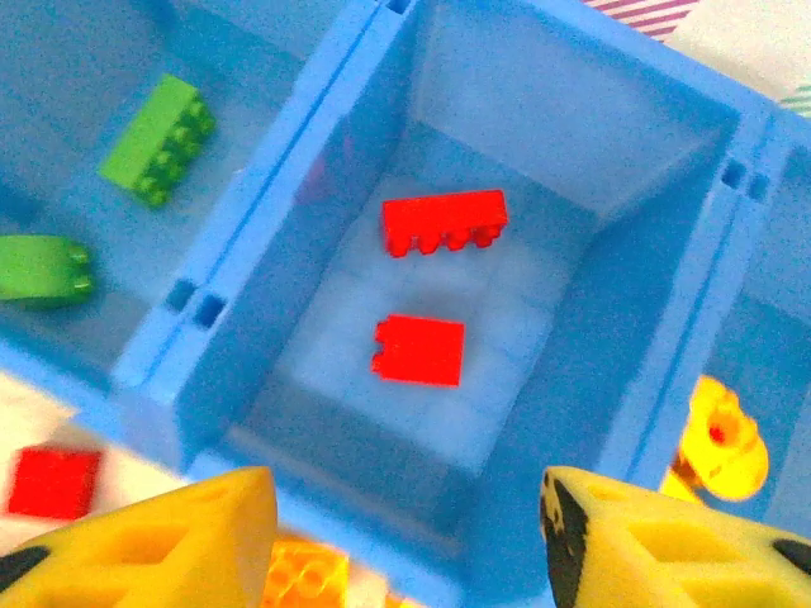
Reading the photo as a north-up map, which of the red block located at (421,351) or the green brick located at (161,139) would you reach first when walking in from its northern edge? the green brick
If a marble started at the green brick located at (161,139) and rolled straight toward the right edge of the photo, would it cross the photo's centre line? yes
If the image is covered over from the bottom upward, is the red block located at (421,351) hidden before the green brick located at (161,139)? yes
Someone facing the camera is told to glance toward the green brick located at (161,139). With 12 o'clock straight ahead, should they glance nearer 9 o'clock or 3 o'clock? 3 o'clock
